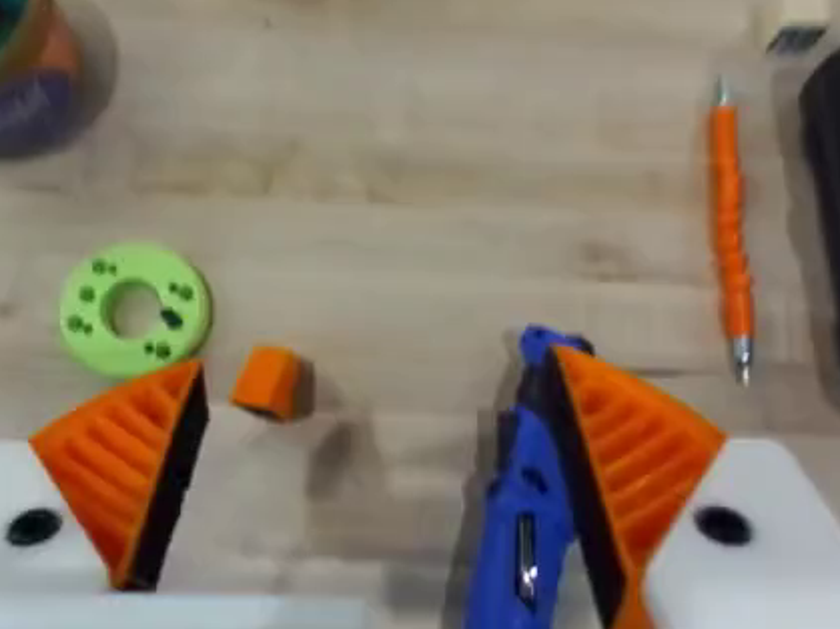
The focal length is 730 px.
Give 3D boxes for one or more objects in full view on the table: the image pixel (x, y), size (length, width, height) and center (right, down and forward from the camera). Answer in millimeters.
- orange block: [267, 385]; [38, 25, 90]; [-81, 40, 402] mm
- green ring: [91, 289]; [89, 80, 23]; [-174, -1, 441] mm

